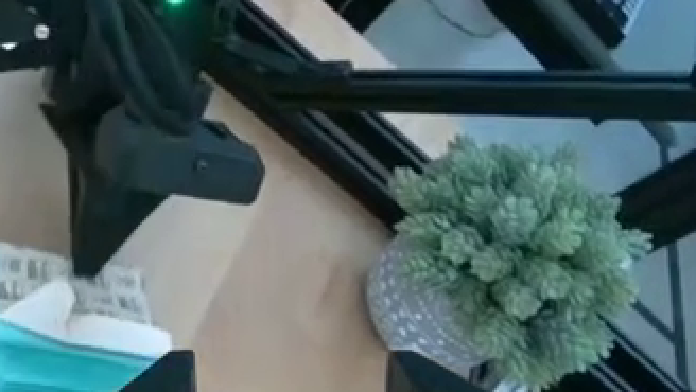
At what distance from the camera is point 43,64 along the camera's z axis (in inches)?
10.40

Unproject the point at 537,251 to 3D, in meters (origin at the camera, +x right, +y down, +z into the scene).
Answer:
(0.094, 0.029, 0.368)

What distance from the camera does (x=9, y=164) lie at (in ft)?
1.064

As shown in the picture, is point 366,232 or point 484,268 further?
point 366,232

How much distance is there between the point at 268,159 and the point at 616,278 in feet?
0.708

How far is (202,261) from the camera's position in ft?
1.229

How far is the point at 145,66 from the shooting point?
0.239m

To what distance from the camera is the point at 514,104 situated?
1.423 feet

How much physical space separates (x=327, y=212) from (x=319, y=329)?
0.092m

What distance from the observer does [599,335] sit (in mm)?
381

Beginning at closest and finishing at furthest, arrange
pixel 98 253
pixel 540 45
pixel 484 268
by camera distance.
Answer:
pixel 98 253
pixel 484 268
pixel 540 45

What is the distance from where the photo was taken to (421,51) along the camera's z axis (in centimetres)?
240.5

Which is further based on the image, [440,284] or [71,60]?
[440,284]

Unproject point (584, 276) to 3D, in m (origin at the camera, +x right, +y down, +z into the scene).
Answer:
(0.118, 0.042, 0.372)

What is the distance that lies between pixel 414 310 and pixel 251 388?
0.107m

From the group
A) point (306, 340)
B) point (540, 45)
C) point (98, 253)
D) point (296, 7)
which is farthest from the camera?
point (540, 45)

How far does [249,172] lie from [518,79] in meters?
0.229

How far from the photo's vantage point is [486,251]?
1.202 ft

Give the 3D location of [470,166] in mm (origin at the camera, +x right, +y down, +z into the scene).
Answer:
(65, -15, 398)

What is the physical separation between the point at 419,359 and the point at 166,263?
0.275 m

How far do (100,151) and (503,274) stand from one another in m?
0.217

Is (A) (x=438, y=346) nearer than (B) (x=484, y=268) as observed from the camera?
No

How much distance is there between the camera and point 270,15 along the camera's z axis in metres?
0.536
